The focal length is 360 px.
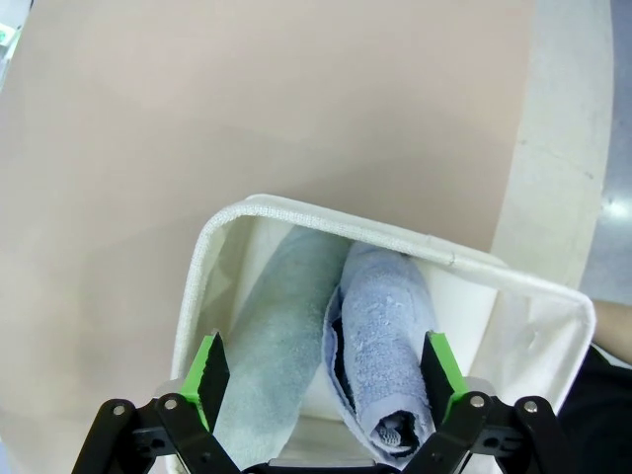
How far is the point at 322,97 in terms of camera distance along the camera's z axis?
1.008 feet

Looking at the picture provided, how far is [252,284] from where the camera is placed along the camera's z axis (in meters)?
0.323

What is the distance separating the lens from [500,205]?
32.7 cm

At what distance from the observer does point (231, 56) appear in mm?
298

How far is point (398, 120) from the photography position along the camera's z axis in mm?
313

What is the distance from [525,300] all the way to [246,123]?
299mm

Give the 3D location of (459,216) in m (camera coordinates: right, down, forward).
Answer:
(0.137, -0.028, 0.327)

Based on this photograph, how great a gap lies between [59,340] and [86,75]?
11.62 inches

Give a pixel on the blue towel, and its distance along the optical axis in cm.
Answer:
(380,332), 14.5 cm

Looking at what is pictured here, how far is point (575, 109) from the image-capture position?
1.168 meters

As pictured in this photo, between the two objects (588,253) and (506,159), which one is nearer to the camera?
(506,159)

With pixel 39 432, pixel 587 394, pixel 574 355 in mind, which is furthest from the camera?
pixel 39 432

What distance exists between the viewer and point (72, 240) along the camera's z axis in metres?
0.315

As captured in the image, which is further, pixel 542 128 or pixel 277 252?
pixel 542 128

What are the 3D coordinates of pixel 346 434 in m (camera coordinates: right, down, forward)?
(0.029, 0.193, 0.332)

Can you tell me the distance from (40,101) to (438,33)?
43.2 centimetres

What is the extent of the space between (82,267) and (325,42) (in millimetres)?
330

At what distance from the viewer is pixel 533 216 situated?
123.1 centimetres
